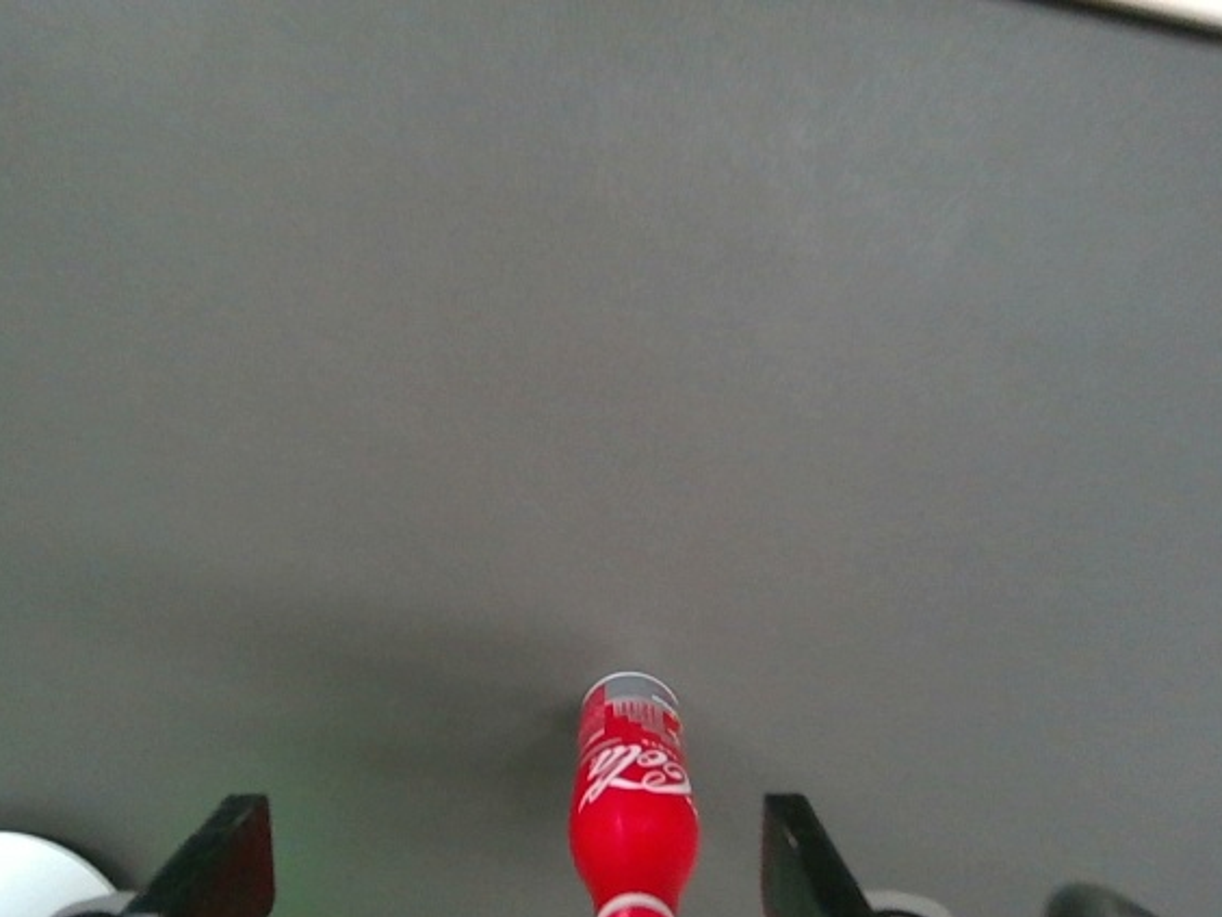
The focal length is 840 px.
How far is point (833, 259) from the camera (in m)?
0.384
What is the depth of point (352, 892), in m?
0.467
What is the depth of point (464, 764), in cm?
44.8
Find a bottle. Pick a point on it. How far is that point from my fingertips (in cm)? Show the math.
Where the fingertips would meet: pixel (507, 808), depth: about 15.5 cm
Bottle: pixel (633, 824), depth: about 30.5 cm
Forward = object depth - fingertip depth = 30.5 - 15.5 = 15.0 cm
Right of the fingertips: about 3.7 cm
Down from the fingertips: about 5.8 cm
Distance = sqrt(forward^2 + right^2 + down^2) = sqrt(15.0^2 + 3.7^2 + 5.8^2) = 16.5 cm
